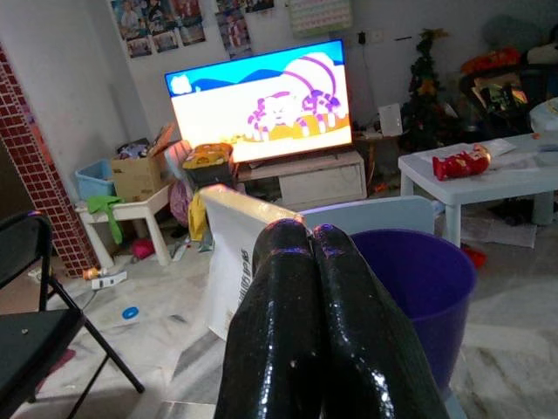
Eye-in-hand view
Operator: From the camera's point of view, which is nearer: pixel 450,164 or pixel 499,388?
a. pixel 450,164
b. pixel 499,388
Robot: b
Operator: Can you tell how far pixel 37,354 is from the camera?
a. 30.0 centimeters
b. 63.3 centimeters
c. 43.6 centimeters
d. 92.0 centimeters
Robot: d
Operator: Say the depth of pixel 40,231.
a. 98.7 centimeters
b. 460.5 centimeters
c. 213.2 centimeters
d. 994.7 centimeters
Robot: a
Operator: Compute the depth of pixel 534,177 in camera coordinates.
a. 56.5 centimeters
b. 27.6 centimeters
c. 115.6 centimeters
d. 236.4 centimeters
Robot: c
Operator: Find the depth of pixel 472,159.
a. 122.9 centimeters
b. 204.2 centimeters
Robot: a
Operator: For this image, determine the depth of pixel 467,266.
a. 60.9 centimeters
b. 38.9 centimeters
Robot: a
